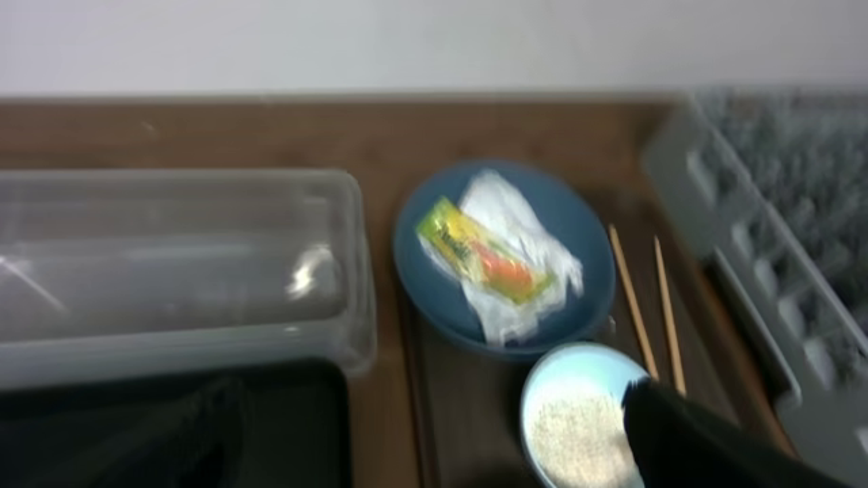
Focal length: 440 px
(1) Is the brown tray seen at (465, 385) located at the right of the gripper, in this picture? True or false?
Solution: true
(2) Along the line the hand is pointing, how far ahead of the fingertips does the brown tray lie?
Solution: 211 mm
